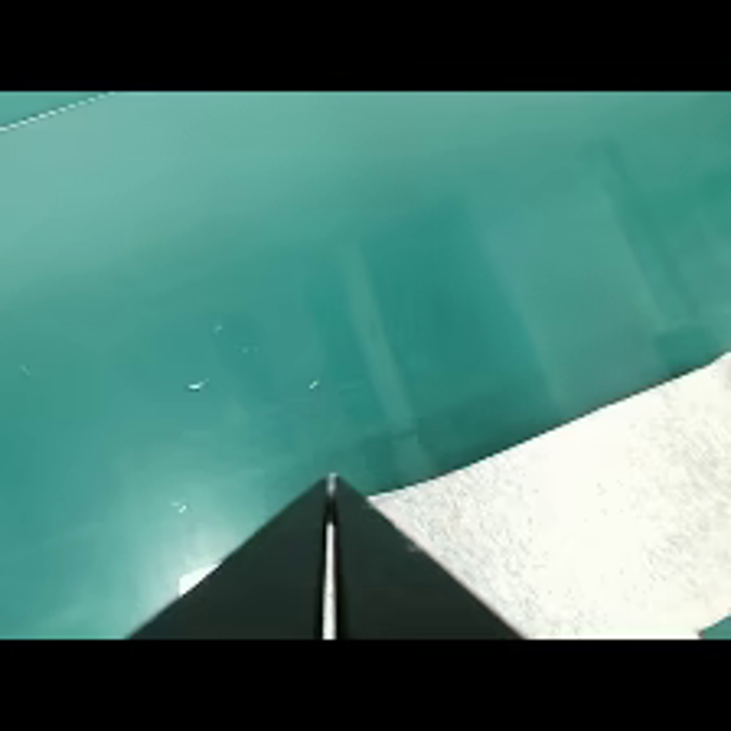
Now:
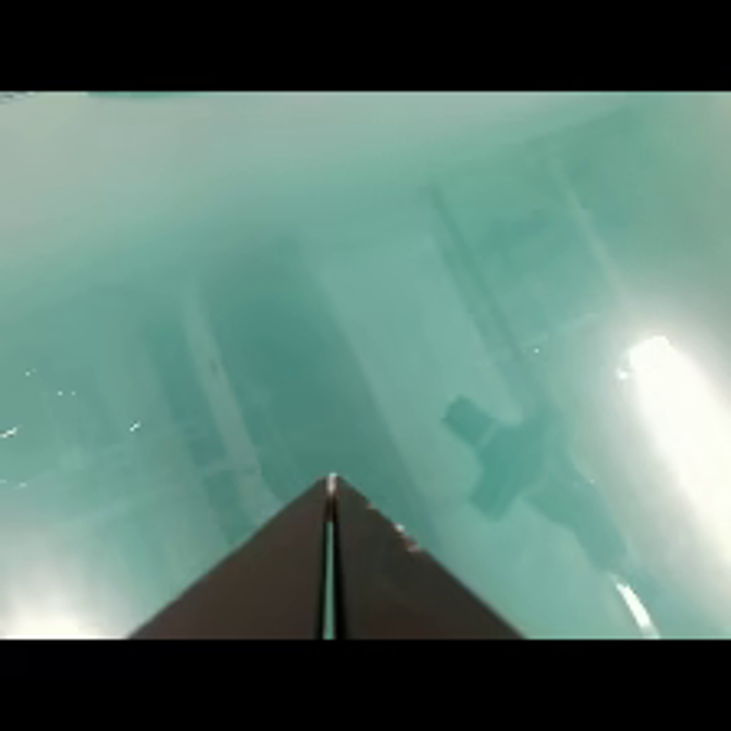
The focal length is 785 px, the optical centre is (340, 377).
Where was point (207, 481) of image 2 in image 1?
[364, 441]
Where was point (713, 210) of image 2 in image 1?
out of view
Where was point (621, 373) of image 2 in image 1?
out of view
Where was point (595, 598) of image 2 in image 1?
out of view
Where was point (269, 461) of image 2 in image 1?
[426, 425]
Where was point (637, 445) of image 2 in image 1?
out of view
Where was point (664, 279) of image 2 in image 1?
out of view
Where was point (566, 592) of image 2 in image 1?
out of view
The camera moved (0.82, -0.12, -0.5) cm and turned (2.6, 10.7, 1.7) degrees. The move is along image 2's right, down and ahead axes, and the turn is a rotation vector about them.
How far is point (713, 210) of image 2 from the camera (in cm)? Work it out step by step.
In image 1: out of view, so can't triangulate
Estimated depth ≈ 59.6 cm
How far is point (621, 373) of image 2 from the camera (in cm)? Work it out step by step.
In image 1: out of view, so can't triangulate
Estimated depth ≈ 53.8 cm
